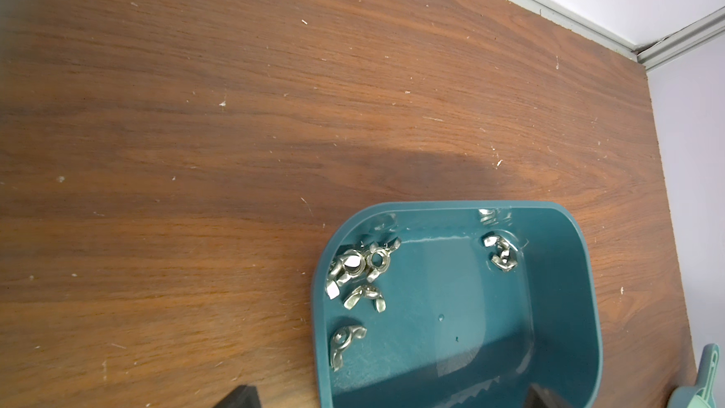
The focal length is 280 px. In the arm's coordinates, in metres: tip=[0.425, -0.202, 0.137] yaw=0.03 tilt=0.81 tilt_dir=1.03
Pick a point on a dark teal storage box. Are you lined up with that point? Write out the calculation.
Dark teal storage box: pixel (477, 330)
Where the gripper would land, going straight down: (308, 340)
Error right in the image ≈ 0.156 m
Error up in the image ≈ -0.003 m
Image right, in the arm's axes = (cos(yaw), sin(yaw)) = (cos(0.03), sin(0.03)) = (1.000, 0.030)
Image up, in the arm's axes = (-sin(yaw), cos(yaw)) = (-0.030, 1.000)
Move = error right × image right + error up × image up = 0.156 × (1.000, 0.030) + (-0.003) × (-0.030, 1.000) = (0.156, 0.002) m
Goal = tip + move = (0.425, -0.202) + (0.156, 0.002) = (0.581, -0.200) m
Distance to move = √(0.156² + 0.002²) = 0.156 m
Lined up (within 0.02 m)? 0.156 ≥ 0.02, so no
